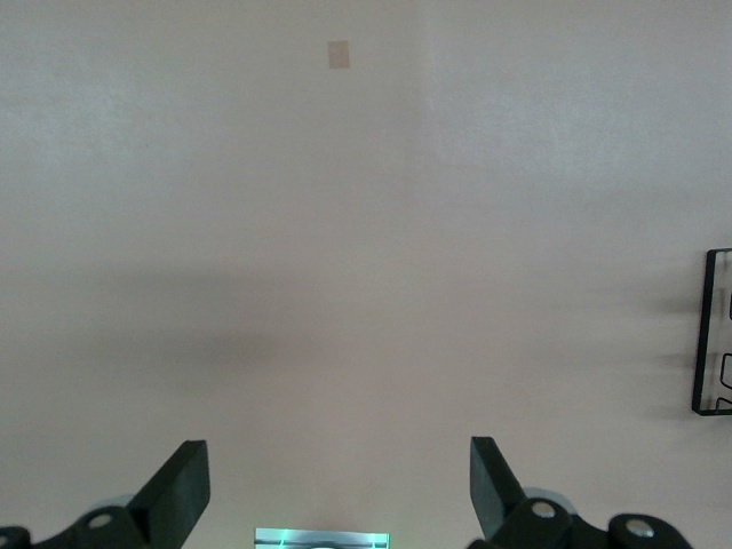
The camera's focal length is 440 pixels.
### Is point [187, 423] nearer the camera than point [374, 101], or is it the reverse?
Point [374, 101]

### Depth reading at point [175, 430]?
Approximately 60.6 centimeters

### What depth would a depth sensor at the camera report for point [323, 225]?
Approximately 55.1 centimeters

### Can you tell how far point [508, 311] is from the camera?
Approximately 57.4 centimeters

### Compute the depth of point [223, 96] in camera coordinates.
Approximately 52.1 centimeters

